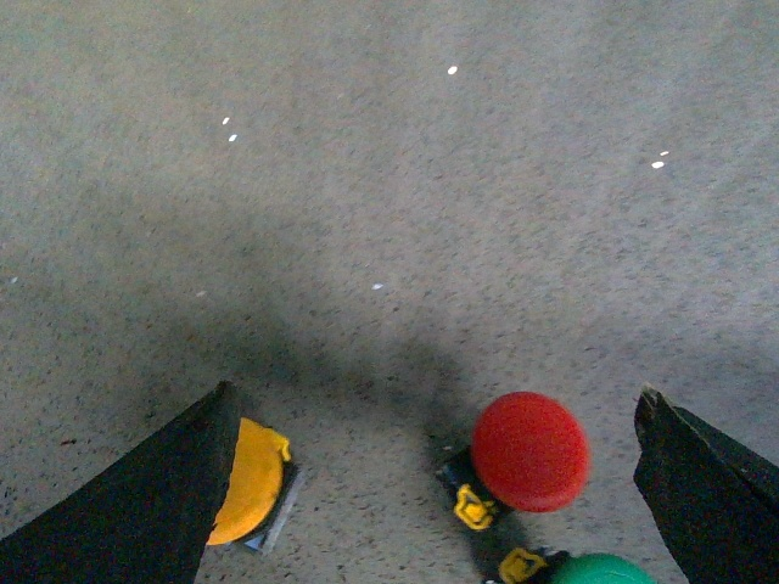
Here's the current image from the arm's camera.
Projected onto the approach axis, the distance from the fingertips to the red domed push-button comes to 3 centimeters.
Depth aside, aligning with the red domed push-button needs a move of 4 centimeters right and 5 centimeters down.
